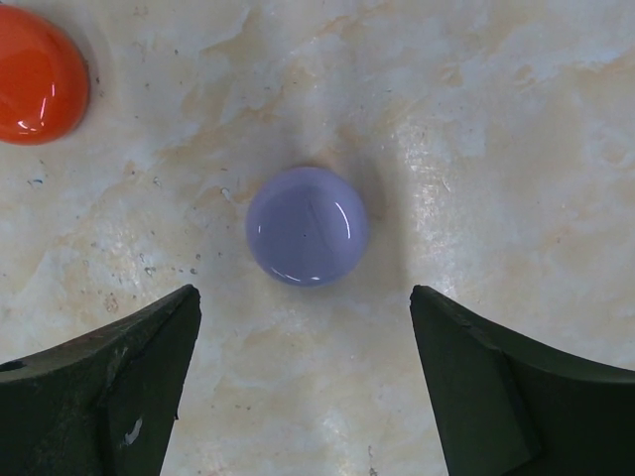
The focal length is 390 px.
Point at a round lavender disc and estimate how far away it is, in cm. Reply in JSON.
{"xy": [308, 222], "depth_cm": 14.9}
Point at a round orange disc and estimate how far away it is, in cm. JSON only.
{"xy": [43, 69], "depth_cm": 13.8}
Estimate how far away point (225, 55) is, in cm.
15.3
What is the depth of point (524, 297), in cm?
17.6
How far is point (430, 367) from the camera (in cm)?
12.8
